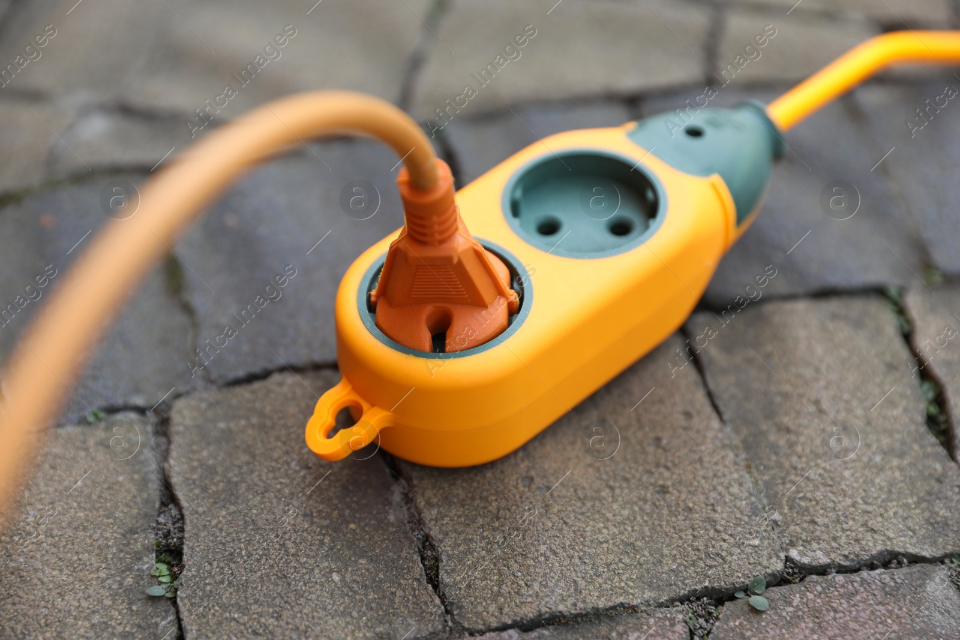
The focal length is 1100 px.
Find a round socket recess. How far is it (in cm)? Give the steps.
Location: (583, 203)
Edges: (504, 201), (663, 206)
Size in the image = sqrt((663 - 504)^2 + (206 - 201)^2) = 159 px
Real size: about 5.0 cm
Distance = focal length * real size / size in the image = 1100 * 5.0 / 159 = 34.6 cm
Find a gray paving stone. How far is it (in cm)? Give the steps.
Location: (598, 510)
Edges: (440, 556), (742, 466)
Size in the image = sqrt((742 - 440)^2 + (556 - 466)^2) = 315 px
Real size: about 9.5 cm
Distance = focal length * real size / size in the image = 1100 * 9.5 / 315 = 33.2 cm
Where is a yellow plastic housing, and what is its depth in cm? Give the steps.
Location: (545, 342)
Edges: (318, 454), (729, 195)
Size in the image = sqrt((729 - 318)^2 + (454 - 195)^2) = 486 px
Real size: about 14.2 cm
Distance = focal length * real size / size in the image = 1100 * 14.2 / 486 = 32.1 cm
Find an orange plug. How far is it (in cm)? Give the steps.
Location: (441, 275)
Edges: (406, 168), (456, 350)
Size in the image = sqrt((456 - 406)^2 + (350 - 168)^2) = 189 px
Real size: about 5.2 cm
Distance = focal length * real size / size in the image = 1100 * 5.2 / 189 = 30.3 cm
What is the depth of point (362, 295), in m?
0.316
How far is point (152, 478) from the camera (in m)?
0.338
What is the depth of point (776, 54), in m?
0.466
